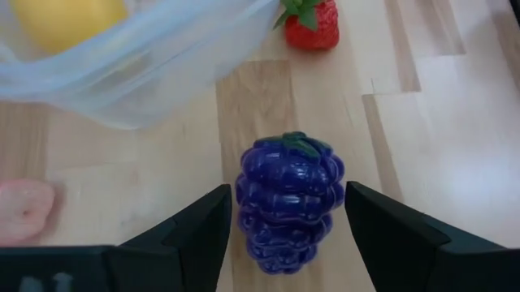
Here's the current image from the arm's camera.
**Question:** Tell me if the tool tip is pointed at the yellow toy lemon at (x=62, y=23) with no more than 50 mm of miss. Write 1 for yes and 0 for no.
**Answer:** 0

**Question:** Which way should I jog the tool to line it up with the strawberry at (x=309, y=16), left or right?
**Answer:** right

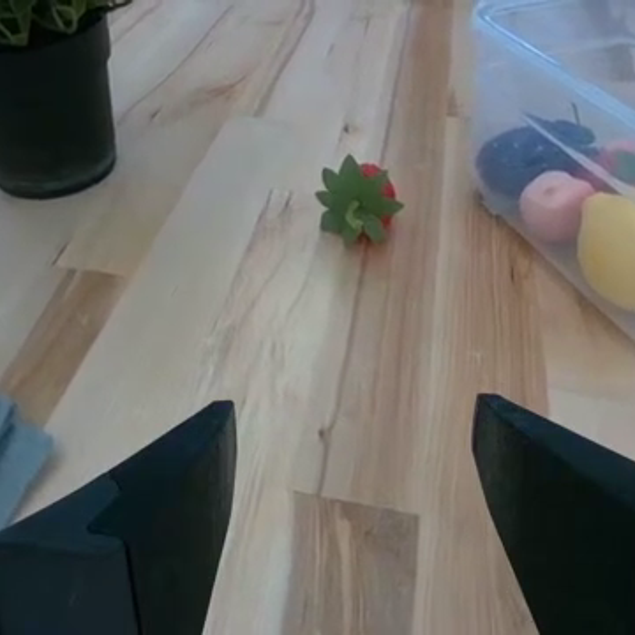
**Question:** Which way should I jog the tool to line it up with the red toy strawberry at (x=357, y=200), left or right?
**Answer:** right

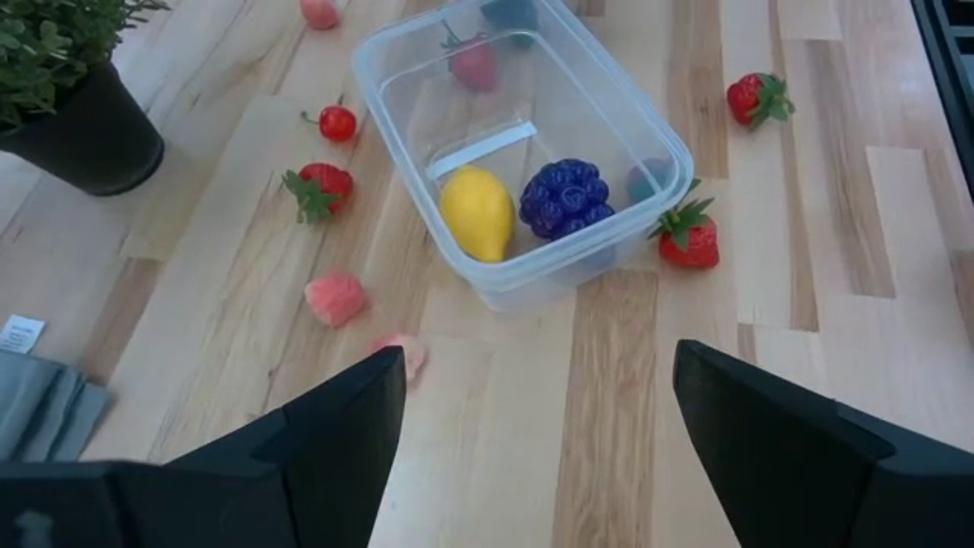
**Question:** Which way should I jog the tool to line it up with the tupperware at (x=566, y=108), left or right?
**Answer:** right

